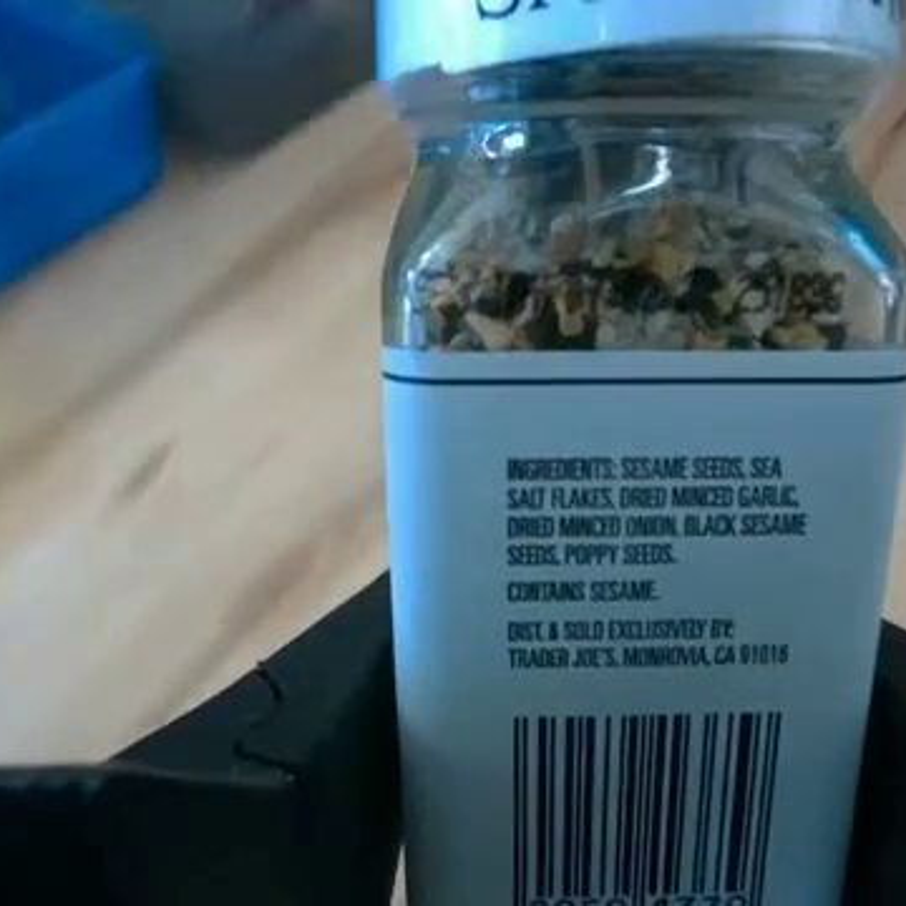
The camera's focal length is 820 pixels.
Prompt: Tell me if the grey bin located at 273,59 is further right than the fingers. True or false?
Response: False.

Prompt: fingertips to the slotted blue basket located at 3,205, forward component along the approach axis only?
Response: Approximately 22.6 cm.

Prompt: How far in front of the tool tip does the grey bin located at 273,59 sit along the approach axis, ignoring sideways offset?
Response: Approximately 28.2 cm.

Prompt: camera to the spice jar located at 653,280 distance pls
Response: Approximately 5.8 cm.

Prompt: Across and up/down, how far is the slotted blue basket located at 3,205 from where the TCP is pointing?
Response: Left by 20.7 cm, then up by 4.2 cm.

